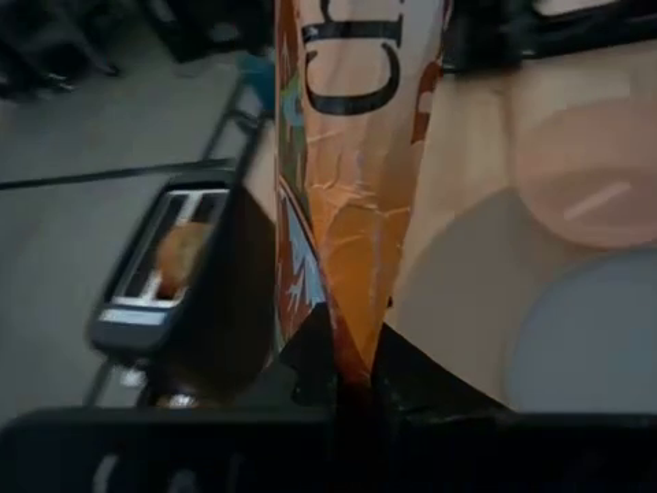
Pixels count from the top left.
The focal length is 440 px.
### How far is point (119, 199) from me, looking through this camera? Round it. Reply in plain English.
The distance between the lens and point (119, 199) is 2.30 metres.

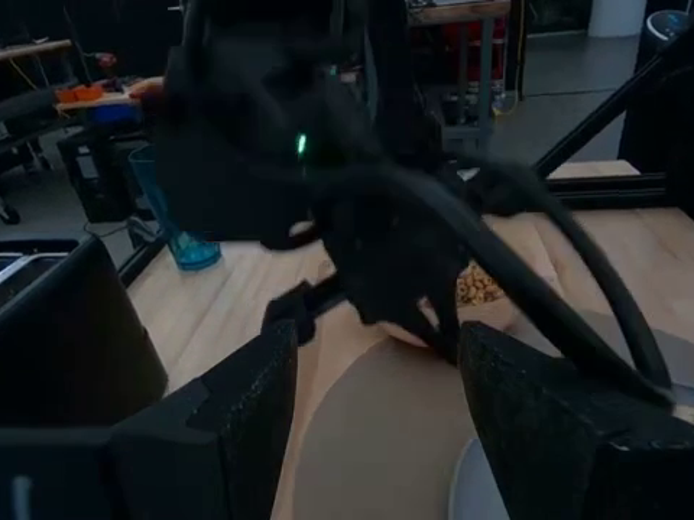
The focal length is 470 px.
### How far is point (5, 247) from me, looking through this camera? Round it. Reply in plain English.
The distance between the lens and point (5, 247) is 0.37 metres.

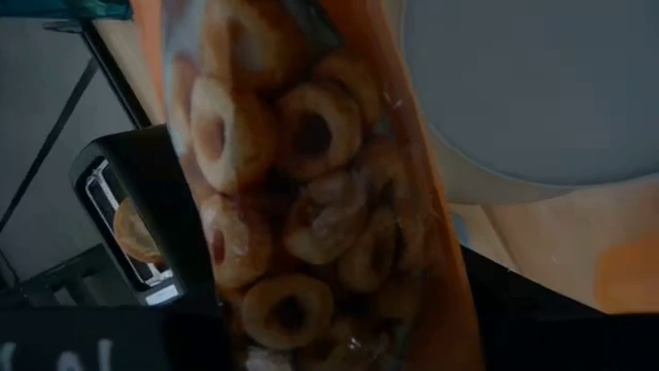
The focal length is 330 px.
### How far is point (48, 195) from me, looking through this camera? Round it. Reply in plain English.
The distance between the lens and point (48, 195) is 2.50 metres.

